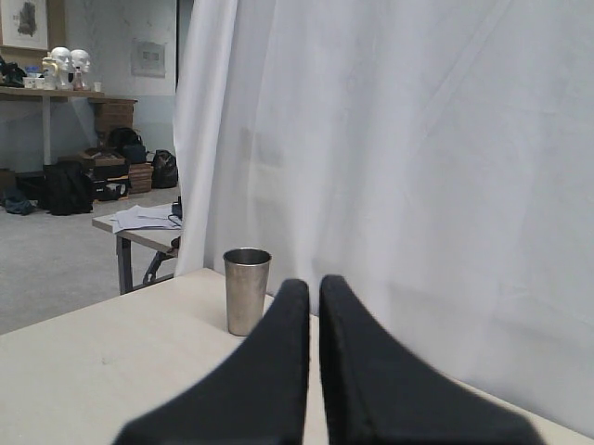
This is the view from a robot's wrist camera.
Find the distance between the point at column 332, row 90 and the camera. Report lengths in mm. 848 millimeters or so.
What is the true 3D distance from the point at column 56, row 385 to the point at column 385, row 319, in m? I get 0.547 meters.
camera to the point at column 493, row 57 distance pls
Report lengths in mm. Estimated at 678 millimeters.
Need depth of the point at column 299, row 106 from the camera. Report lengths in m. It's about 0.896 meters away.
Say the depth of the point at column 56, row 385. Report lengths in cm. Roughly 67.2 centimeters from the viewpoint.
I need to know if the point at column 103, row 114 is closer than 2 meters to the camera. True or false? false
